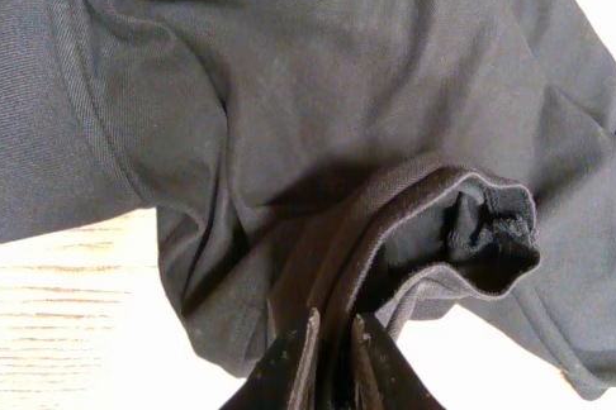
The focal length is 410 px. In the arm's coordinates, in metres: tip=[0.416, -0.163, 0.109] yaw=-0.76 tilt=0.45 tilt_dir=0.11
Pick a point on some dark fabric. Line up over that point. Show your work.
Dark fabric: pixel (364, 113)
Going straight down, the gripper lands at: (273, 234)
Offset right in the picture ~ 0.047 m
Offset up in the picture ~ 0.055 m
Picture right, in the arm's axes = (cos(yaw), sin(yaw)) = (cos(-0.76), sin(-0.76)) = (0.725, -0.689)
Picture up, in the arm's axes = (-sin(yaw), cos(yaw)) = (0.689, 0.725)
Move = offset right * picture right + offset up * picture up = 0.047 * (0.725, -0.689) + 0.055 * (0.689, 0.725) = (0.072, 0.007) m
Target = tip + move = (0.416, -0.163) + (0.072, 0.007) = (0.488, -0.156) m
Distance to move = sqrt(0.072**2 + 0.007**2) = 0.072 m
Lined up to begin with (within 0.02 m)? 0.072 >= 0.02, so no
